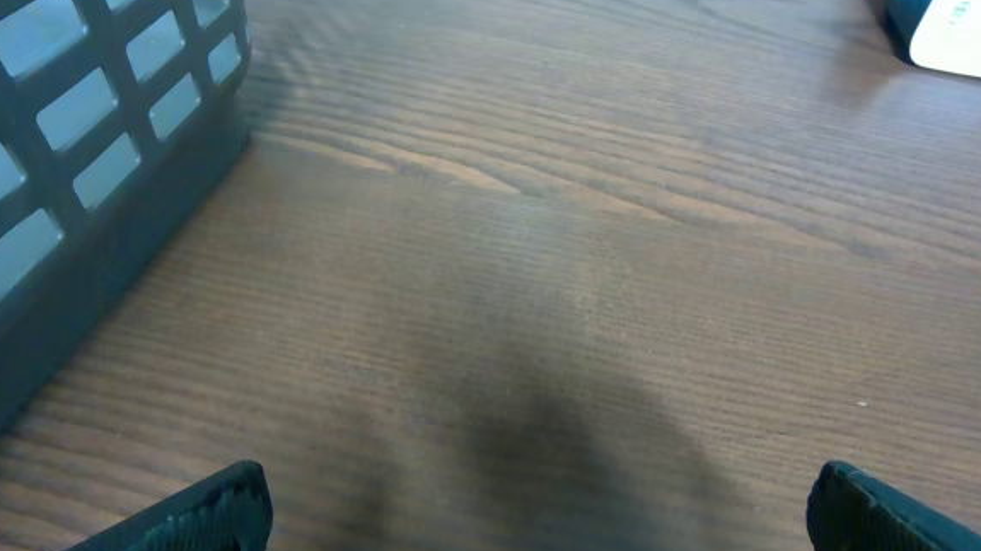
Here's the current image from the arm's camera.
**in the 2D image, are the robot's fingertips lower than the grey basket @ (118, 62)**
yes

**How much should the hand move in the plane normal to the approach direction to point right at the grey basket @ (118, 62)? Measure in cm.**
12.1 centimeters left, 6.3 centimeters up

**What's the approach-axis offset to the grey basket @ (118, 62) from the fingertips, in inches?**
4.0 inches

